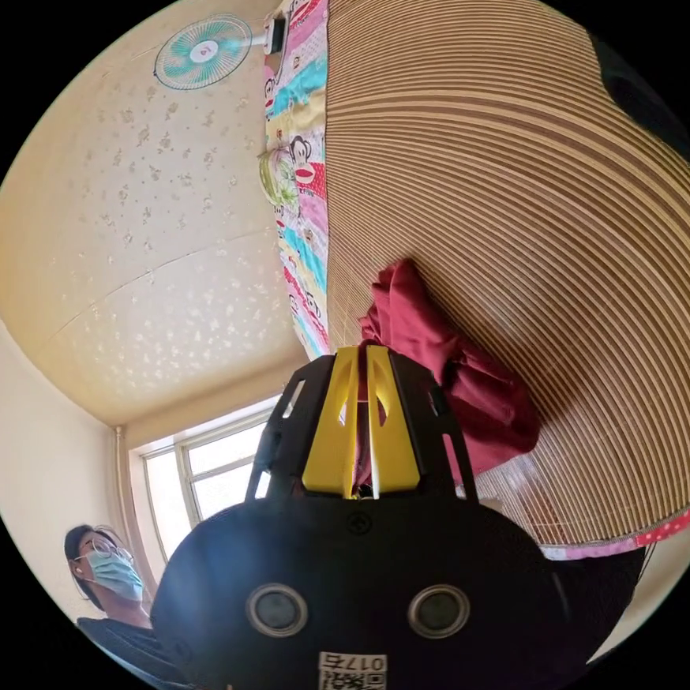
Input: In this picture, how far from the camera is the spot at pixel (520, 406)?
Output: 216 mm
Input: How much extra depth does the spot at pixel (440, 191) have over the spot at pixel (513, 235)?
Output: 63 mm
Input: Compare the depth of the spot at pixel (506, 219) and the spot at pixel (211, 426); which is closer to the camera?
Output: The spot at pixel (506, 219)
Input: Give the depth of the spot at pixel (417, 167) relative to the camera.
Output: 262 mm
